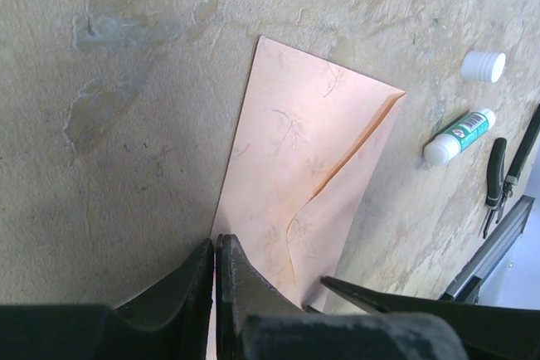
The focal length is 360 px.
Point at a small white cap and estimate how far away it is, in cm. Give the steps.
Position in the image: (484, 62)
Edge pixels: (481, 81), (484, 52)
Span in pixels = √((484 - 481)² + (81 - 52)²) = 29 px
Actual span ≈ 2.0 cm
Distance = focal length × actual span / span in pixels = 360 × 2.0 / 29 = 24.8 cm
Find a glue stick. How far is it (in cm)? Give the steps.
Position in the image: (460, 134)
Edge pixels: (451, 125), (467, 146)
Span in pixels = √((467 - 451)² + (146 - 125)²) = 26 px
Actual span ≈ 1.9 cm
Distance = focal length × actual span / span in pixels = 360 × 1.9 / 26 = 26.3 cm
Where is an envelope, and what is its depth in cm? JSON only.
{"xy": [318, 115], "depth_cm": 16.8}
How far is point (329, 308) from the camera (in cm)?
25.0
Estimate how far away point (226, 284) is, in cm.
9.2
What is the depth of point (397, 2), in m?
0.178
